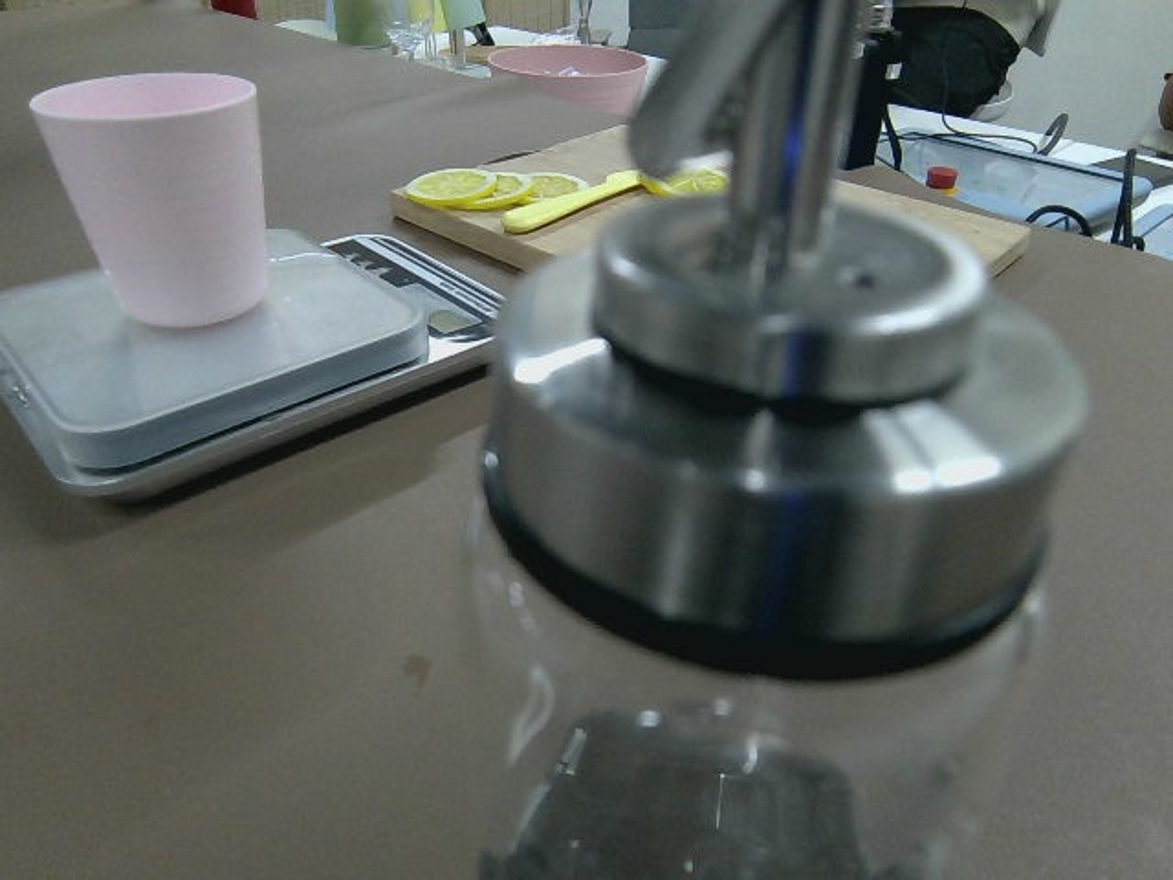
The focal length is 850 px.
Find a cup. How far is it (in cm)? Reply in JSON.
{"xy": [156, 151], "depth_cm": 28.9}
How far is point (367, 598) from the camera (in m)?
0.273
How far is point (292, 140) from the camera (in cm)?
69.8
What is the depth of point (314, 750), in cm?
22.7
